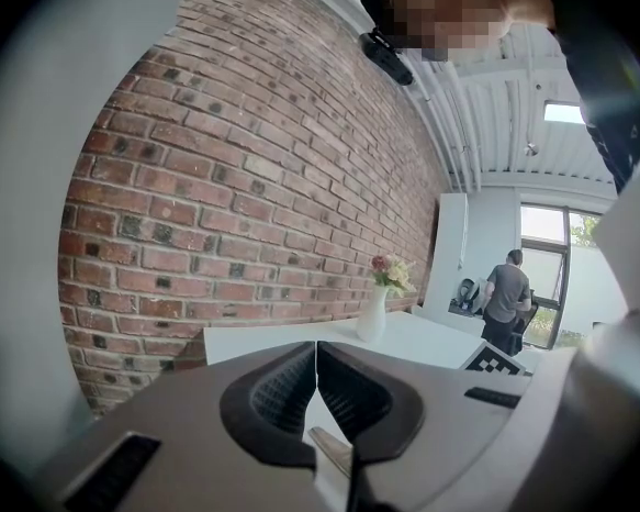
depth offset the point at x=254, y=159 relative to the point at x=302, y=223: -14cm
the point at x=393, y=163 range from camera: 92cm
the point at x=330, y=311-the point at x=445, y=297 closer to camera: the point at x=330, y=311
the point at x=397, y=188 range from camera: 98cm
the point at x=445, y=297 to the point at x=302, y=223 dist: 160cm
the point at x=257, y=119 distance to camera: 40cm
